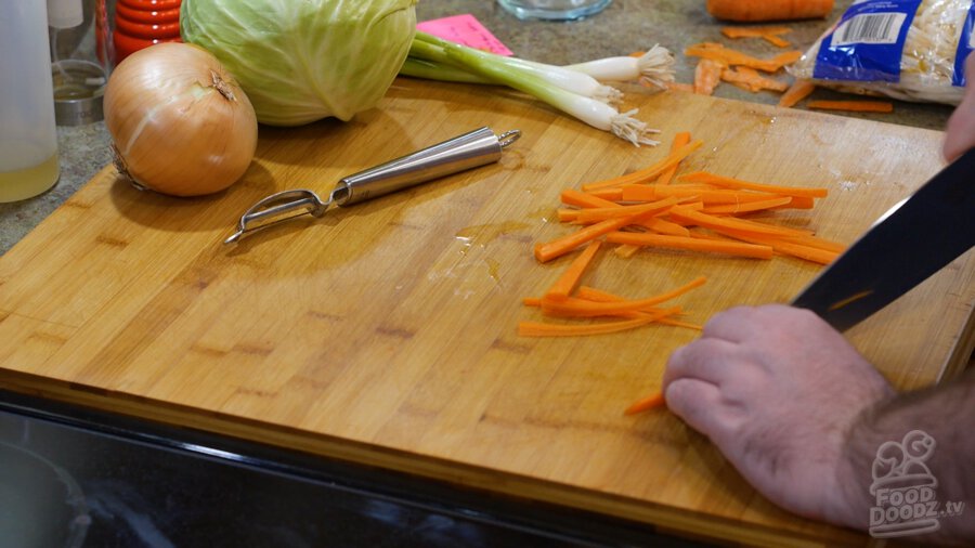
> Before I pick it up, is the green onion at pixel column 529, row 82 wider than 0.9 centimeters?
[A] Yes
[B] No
[A] Yes
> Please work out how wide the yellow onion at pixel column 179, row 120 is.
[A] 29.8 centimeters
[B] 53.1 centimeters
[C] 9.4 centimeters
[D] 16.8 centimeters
[C] 9.4 centimeters
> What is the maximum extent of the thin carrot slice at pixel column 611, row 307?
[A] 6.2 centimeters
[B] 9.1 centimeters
[B] 9.1 centimeters
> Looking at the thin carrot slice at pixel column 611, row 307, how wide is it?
0.7 centimeters.
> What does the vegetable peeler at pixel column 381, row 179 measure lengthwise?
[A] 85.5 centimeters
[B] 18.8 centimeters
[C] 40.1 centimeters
[B] 18.8 centimeters
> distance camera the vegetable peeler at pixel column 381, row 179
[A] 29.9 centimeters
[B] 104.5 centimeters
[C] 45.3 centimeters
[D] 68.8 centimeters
[B] 104.5 centimeters
